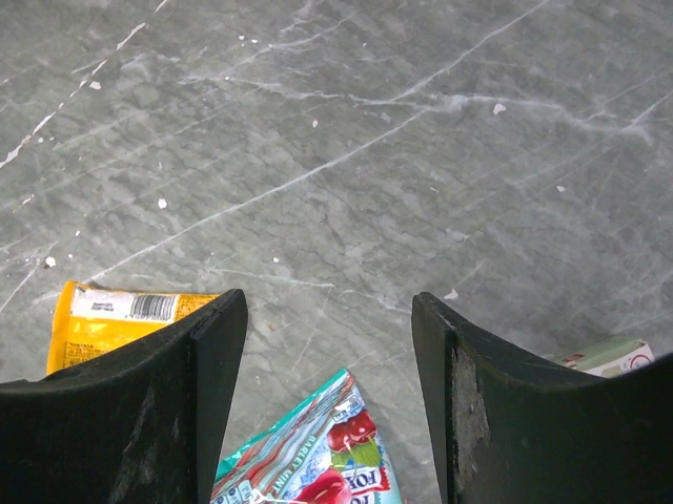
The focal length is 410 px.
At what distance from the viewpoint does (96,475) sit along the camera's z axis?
0.061m

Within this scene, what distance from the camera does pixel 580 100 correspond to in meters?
0.314

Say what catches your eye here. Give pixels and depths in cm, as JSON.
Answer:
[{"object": "small white box", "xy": [613, 355], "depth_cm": 26.0}, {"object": "yellow packet", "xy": [110, 315], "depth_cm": 28.4}]

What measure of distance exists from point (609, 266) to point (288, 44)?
0.972ft

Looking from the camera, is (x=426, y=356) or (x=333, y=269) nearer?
(x=426, y=356)

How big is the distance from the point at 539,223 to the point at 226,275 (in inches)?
9.27

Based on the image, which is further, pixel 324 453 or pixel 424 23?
pixel 424 23

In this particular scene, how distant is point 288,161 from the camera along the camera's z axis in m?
0.314

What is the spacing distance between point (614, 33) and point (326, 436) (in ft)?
1.216

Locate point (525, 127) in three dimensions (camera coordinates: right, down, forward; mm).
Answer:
(138, -93, 313)

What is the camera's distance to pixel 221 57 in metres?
0.325

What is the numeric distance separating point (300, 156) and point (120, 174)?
140mm

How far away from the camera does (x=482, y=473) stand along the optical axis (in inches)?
3.20

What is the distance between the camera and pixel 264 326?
302 mm

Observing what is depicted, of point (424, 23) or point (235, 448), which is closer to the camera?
point (235, 448)

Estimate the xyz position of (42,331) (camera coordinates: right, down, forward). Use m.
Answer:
(-0.225, 0.061, 0.305)

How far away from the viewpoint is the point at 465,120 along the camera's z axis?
1.032 feet

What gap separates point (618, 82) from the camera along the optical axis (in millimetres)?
315
